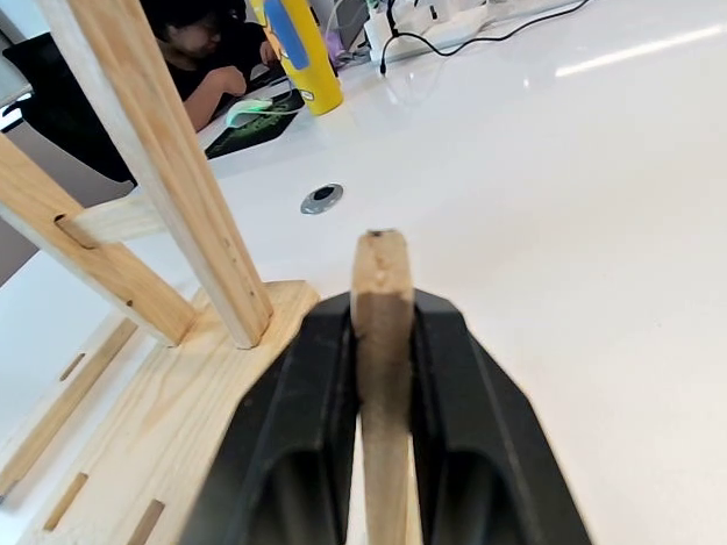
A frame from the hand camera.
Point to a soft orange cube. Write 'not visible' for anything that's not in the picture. not visible
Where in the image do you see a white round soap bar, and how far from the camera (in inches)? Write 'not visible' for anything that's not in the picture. not visible
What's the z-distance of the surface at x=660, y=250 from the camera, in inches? 8.4
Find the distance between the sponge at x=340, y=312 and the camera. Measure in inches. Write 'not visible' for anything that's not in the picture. not visible
